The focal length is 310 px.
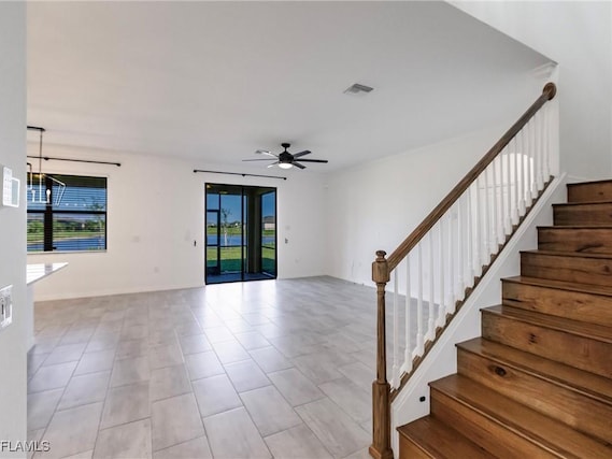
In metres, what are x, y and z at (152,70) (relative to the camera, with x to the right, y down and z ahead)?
(-1.38, -1.44, 2.87)

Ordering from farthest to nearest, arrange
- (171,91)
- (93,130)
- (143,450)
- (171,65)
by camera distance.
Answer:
(93,130) > (171,91) > (171,65) > (143,450)

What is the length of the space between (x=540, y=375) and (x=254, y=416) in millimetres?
1722

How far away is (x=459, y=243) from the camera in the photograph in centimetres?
199

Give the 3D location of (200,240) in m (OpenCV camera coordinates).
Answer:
(-2.27, 0.23, 6.82)

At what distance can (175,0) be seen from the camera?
200cm

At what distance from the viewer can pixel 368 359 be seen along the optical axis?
2.97 meters

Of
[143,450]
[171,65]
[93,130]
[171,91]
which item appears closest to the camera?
[143,450]

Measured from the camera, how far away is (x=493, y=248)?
2.23 metres

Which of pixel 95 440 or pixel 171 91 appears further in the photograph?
pixel 171 91

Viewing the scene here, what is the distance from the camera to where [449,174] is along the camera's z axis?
4919 mm

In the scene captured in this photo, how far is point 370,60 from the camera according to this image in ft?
8.70

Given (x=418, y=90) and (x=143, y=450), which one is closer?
(x=143, y=450)

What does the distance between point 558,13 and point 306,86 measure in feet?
7.93

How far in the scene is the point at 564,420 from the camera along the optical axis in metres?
1.37

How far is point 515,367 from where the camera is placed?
158 centimetres

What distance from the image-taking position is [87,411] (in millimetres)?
2238

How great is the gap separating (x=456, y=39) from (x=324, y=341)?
10.1 ft

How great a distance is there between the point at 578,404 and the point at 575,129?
8.90ft

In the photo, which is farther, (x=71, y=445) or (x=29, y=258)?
(x=29, y=258)

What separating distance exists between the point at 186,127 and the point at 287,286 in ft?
12.2

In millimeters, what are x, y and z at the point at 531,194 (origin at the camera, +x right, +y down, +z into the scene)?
(1919, -302, 2546)

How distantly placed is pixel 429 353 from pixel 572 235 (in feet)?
4.87
